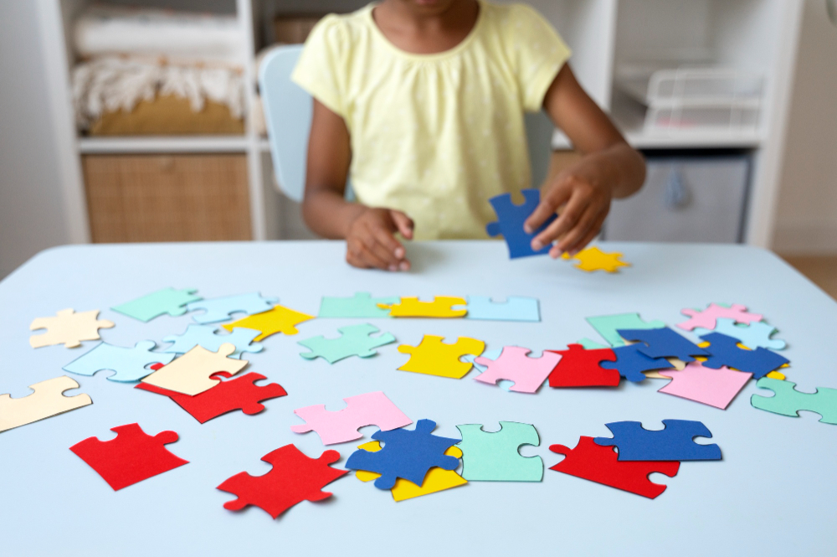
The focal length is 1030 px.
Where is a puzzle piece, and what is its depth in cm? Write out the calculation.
Position in the image: (223, 396)
Edges: (136, 388), (287, 393)
Size in pixels = sqrt((287 - 136)**2 + (393 - 388)**2) = 151 px
Physical size ~ 11.5 cm
Distance from the camera = focal length * physical size / size in pixels = 1030 * 11.5 / 151 = 78.4 cm
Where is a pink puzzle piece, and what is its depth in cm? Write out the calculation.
Position in the image: (351, 418)
Edges: (290, 426), (403, 412)
Size in pixels = sqrt((403 - 290)**2 + (426 - 412)**2) = 114 px
Physical size ~ 8.3 cm
Distance from the camera = focal length * physical size / size in pixels = 1030 * 8.3 / 114 = 75.0 cm
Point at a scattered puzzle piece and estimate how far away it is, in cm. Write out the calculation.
Position in the image: (284, 482)
Edges: (223, 503), (346, 470)
Size in pixels = sqrt((346 - 223)**2 + (503 - 470)**2) = 127 px
Physical size ~ 8.5 cm
Distance from the camera = focal length * physical size / size in pixels = 1030 * 8.5 / 127 = 68.9 cm
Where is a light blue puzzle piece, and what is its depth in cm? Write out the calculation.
Position in the image: (120, 361)
Edges: (64, 366), (173, 357)
Size in pixels = sqrt((173 - 64)**2 + (366 - 357)**2) = 109 px
Physical size ~ 9.1 cm
Distance from the camera = focal length * physical size / size in pixels = 1030 * 9.1 / 109 = 86.0 cm
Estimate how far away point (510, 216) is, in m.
1.049
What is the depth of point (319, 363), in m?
0.850
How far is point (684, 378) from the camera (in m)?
0.819
